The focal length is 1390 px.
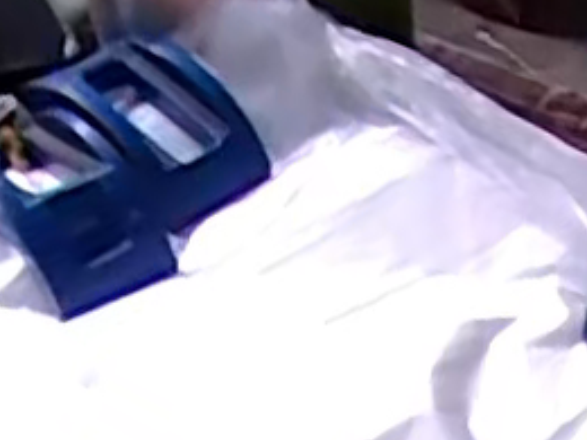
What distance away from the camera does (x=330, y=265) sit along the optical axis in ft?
2.051

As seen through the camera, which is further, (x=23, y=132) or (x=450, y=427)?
(x=23, y=132)

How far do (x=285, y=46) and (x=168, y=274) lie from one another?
14.3cm

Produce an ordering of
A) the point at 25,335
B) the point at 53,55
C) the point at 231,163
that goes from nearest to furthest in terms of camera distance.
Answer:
the point at 25,335, the point at 231,163, the point at 53,55

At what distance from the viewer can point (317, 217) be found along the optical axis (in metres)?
0.653

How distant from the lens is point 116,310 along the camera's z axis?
609 mm

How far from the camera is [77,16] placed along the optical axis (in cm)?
80.6

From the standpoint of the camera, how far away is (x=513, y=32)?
7.367ft

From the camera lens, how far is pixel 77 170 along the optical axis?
2.116ft

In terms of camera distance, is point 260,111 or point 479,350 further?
point 260,111

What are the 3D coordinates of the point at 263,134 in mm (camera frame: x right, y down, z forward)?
(-15, -44, 716)

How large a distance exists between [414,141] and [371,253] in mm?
67

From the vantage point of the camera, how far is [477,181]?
635 mm

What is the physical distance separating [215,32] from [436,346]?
233 millimetres

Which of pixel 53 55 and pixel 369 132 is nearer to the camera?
pixel 369 132

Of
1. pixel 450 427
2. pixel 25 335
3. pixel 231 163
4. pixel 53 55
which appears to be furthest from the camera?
pixel 53 55

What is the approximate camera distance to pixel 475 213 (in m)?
0.624

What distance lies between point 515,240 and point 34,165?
235mm

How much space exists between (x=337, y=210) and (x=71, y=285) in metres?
0.127

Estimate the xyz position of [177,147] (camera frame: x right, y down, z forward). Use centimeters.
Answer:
(-5.8, -3.6, 70.5)

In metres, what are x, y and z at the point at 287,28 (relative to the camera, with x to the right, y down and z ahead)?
(-0.003, -0.096, 0.698)

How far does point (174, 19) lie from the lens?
73.1 centimetres

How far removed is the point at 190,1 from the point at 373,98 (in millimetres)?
115
